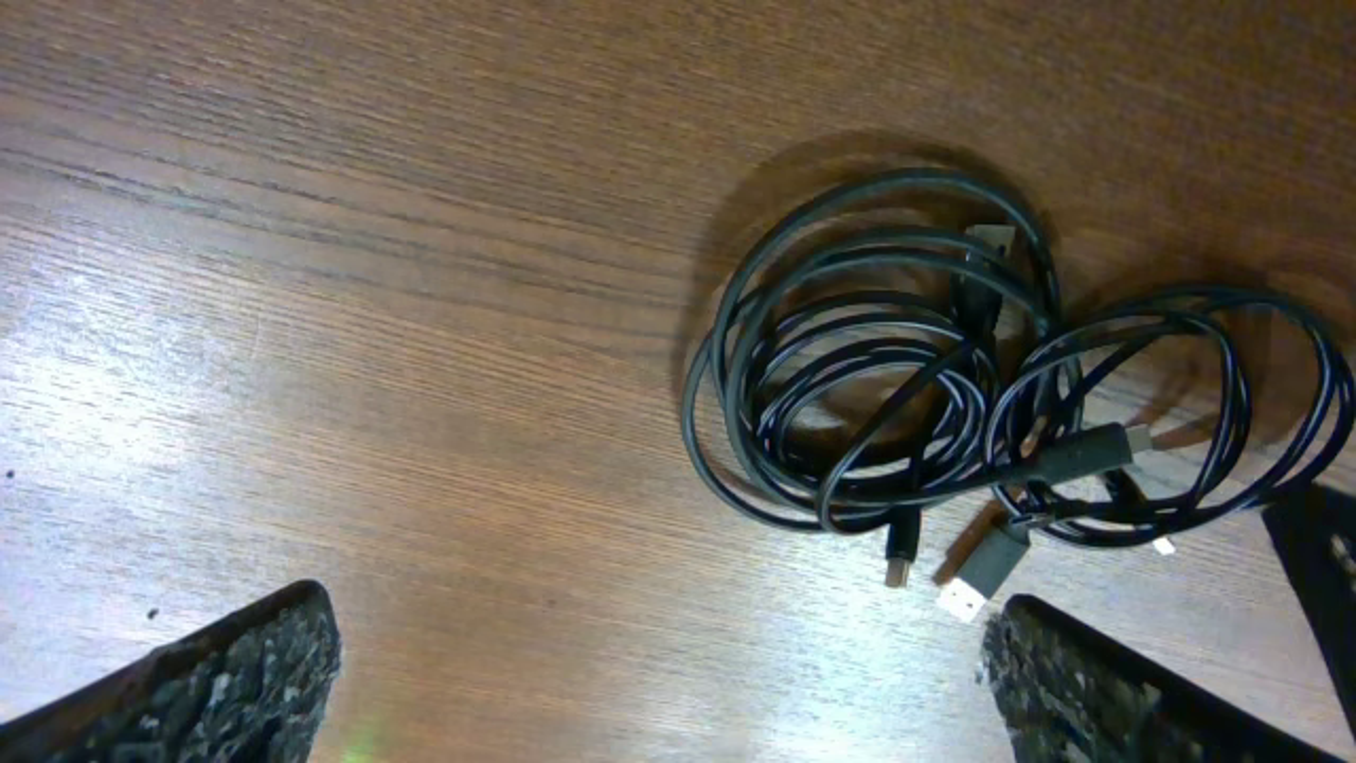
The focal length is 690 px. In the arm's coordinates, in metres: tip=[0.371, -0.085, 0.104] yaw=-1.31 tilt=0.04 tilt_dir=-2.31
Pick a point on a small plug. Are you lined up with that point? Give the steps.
Small plug: at (905, 526)
Where the gripper would land: (670, 314)
Gap right in the image ≈ 0.071 m
Gap up in the image ≈ -0.059 m
Image right, in the arm's axes = (cos(yaw), sin(yaw)) = (cos(-1.31), sin(-1.31)) = (0.258, -0.966)
Image up, in the arm's axes = (-sin(yaw), cos(yaw)) = (0.966, 0.258)
Move = gap right * image right + gap up * image up = 0.071 * (0.258, -0.966) + (-0.059) * (0.966, 0.258) = (-0.039, -0.084) m
Target = tip + move = (0.371, -0.085) + (-0.039, -0.084) = (0.332, -0.169) m
Distance to move = sqrt((-0.039)^2 + (-0.084)^2) = 0.093 m
Lined up (within 0.02 m)? 0.093 >= 0.02, so no
